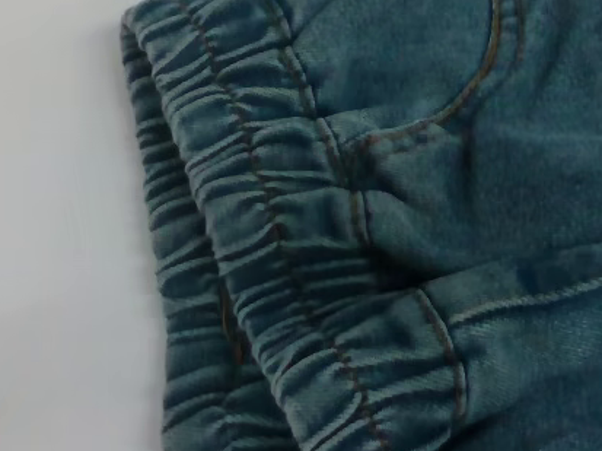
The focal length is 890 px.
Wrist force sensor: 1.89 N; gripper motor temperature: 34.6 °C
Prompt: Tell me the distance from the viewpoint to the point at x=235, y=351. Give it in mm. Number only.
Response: 242

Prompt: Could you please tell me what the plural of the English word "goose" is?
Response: The plural of "goose" is "geese".

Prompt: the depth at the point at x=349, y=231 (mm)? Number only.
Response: 238

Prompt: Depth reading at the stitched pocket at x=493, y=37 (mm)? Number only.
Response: 281

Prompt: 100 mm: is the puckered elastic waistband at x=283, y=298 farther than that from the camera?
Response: yes

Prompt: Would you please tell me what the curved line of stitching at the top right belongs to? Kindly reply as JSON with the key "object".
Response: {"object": "pocket"}

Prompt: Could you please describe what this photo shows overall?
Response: The photo is a close-up of a blue denim garment with a gathered elastic waistband and brownish stitching. It lies against a plain, pale surface that fills the left side of the picture. Part of a curved pocket seam shows near the top right.

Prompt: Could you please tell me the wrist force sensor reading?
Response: The wrist force sensor reads 1.89 N.

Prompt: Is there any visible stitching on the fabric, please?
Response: Yes, there are visible lines of stitching on the fabric.

